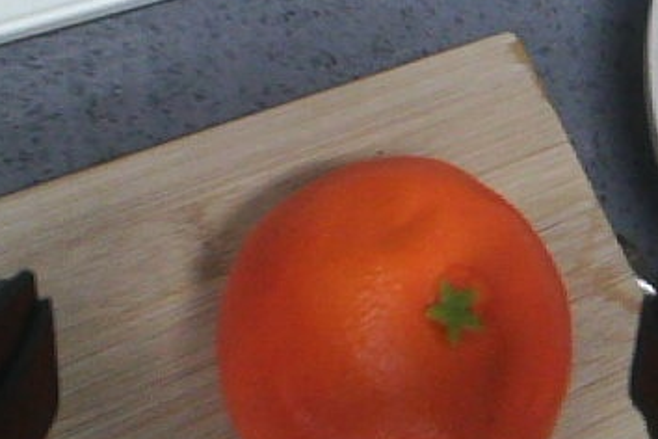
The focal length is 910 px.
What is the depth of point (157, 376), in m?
0.203
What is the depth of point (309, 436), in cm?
16.5
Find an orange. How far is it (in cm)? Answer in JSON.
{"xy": [396, 333], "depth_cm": 16.5}
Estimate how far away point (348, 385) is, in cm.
16.4
